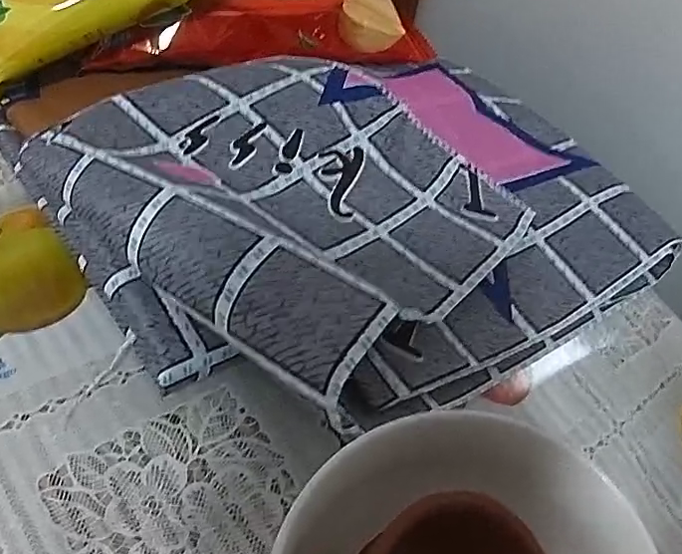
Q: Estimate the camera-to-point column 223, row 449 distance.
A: 200 mm
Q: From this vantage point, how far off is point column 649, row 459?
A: 249 mm
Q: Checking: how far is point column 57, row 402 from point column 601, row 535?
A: 188 mm
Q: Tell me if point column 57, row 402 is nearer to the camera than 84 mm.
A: No
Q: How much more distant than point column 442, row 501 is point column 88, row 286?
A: 96 mm
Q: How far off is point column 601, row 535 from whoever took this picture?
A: 160 mm
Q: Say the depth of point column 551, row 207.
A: 294 mm
